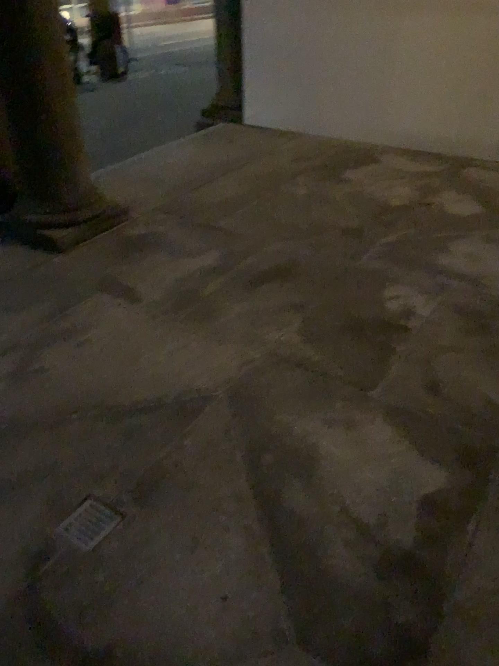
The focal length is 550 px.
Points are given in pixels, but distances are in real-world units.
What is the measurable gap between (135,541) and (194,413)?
56cm

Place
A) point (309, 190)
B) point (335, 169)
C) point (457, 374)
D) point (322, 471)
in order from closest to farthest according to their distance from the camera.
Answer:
point (322, 471) → point (457, 374) → point (309, 190) → point (335, 169)

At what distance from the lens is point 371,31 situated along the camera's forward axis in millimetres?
4465

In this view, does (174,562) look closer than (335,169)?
Yes

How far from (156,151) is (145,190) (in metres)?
0.98

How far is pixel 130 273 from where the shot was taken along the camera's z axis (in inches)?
117

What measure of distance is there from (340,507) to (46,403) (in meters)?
1.17

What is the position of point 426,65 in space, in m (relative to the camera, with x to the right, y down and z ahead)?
(1.40, -2.06, 4.34)

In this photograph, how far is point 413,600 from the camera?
56.4 inches

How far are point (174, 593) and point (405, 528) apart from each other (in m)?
0.69

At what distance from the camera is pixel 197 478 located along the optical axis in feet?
5.89

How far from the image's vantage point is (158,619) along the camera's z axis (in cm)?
141

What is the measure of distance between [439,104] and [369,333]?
285 centimetres

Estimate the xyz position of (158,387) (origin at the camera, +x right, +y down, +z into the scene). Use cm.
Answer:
(-36, 25, 218)

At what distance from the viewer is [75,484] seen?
5.86 ft

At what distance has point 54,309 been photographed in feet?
8.80

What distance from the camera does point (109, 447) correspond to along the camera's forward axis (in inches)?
75.6

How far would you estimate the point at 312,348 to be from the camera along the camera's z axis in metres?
2.38

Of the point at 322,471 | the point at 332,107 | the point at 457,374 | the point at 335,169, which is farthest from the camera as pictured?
the point at 332,107

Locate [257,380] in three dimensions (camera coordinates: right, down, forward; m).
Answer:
(0.04, 0.22, 2.21)

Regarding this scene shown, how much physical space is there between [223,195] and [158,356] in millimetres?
1926

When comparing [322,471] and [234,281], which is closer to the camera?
[322,471]

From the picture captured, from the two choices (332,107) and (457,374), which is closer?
(457,374)
